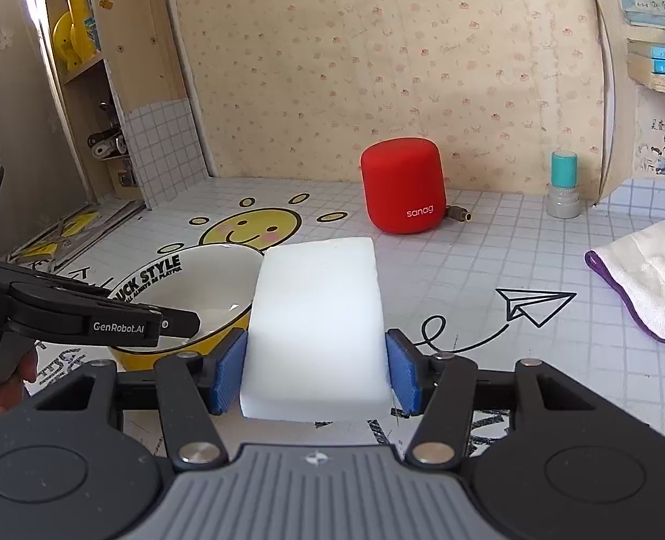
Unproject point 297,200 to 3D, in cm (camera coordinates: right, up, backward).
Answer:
(-4.4, 8.9, -50.6)

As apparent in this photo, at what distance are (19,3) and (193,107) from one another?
400 millimetres

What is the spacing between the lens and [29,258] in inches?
19.54

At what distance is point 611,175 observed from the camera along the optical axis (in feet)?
1.07

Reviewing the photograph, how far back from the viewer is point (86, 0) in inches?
17.22

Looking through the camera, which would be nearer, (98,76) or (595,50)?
(595,50)

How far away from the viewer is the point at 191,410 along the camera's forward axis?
0.226 feet

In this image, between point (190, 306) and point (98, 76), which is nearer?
point (190, 306)

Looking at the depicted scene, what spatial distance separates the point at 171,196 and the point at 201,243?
220 millimetres

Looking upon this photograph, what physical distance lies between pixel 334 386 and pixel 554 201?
0.33 meters

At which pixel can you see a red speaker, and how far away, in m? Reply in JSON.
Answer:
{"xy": [399, 185], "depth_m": 0.349}

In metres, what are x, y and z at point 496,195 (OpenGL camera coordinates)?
(0.189, 0.083, -0.425)

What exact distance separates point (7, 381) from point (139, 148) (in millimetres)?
471

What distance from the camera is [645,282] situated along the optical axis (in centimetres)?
23.0

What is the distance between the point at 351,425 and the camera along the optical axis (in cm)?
20.7

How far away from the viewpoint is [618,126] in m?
0.30

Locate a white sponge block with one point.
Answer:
[317,321]

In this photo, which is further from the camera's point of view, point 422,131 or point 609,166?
point 422,131

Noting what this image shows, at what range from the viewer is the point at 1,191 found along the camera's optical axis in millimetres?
502
